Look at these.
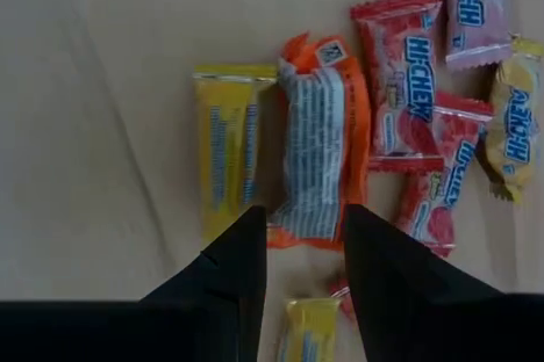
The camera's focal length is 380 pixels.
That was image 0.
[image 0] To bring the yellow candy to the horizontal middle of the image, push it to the left.
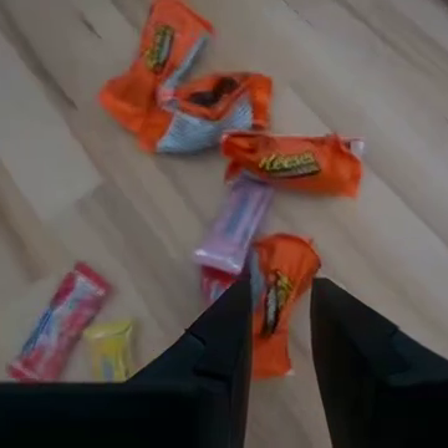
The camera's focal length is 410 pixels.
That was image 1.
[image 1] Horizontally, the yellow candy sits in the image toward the left.
